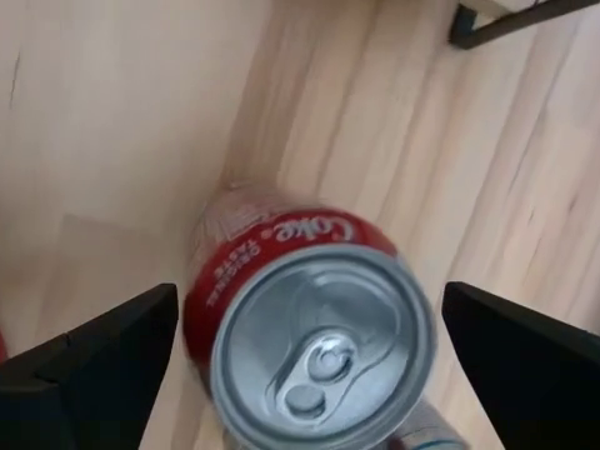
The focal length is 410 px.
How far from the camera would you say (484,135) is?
235mm

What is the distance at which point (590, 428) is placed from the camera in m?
0.065

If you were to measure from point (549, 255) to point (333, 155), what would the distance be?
0.159 metres

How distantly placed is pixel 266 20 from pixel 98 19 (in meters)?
0.076

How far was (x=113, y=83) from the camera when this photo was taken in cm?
18.0

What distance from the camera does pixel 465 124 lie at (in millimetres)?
231

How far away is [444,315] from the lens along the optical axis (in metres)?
0.111

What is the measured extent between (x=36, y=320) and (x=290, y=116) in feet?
0.524

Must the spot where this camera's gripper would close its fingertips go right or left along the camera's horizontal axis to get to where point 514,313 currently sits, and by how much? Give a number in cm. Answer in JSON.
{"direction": "right", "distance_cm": 3.9}

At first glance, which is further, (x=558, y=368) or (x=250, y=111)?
(x=250, y=111)

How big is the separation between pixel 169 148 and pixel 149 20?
57mm

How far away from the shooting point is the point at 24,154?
6.89 inches

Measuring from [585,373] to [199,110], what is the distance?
176mm

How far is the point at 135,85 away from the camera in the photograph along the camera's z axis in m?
0.183

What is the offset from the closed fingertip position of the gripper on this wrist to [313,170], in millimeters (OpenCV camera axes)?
(2, -47, 103)

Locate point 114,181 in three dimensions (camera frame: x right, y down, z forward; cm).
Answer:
(-8.8, -2.0, 18.7)

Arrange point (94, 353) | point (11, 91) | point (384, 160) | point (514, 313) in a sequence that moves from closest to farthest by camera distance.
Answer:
1. point (94, 353)
2. point (514, 313)
3. point (11, 91)
4. point (384, 160)

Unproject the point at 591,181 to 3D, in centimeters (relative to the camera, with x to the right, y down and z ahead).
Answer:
(18.2, -2.7, 26.1)

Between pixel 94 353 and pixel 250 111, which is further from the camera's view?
pixel 250 111

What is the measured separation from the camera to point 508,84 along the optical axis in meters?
0.233

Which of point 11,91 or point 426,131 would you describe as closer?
point 11,91

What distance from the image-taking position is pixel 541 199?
0.253 m

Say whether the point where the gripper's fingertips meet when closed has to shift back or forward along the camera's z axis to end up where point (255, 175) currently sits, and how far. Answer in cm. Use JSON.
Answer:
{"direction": "forward", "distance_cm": 9.6}

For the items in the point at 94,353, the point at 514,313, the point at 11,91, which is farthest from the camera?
the point at 11,91

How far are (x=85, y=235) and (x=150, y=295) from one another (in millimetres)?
116

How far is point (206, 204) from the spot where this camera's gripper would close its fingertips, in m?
0.108

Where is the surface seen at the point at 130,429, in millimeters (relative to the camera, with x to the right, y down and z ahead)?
(-34, 41, 79)
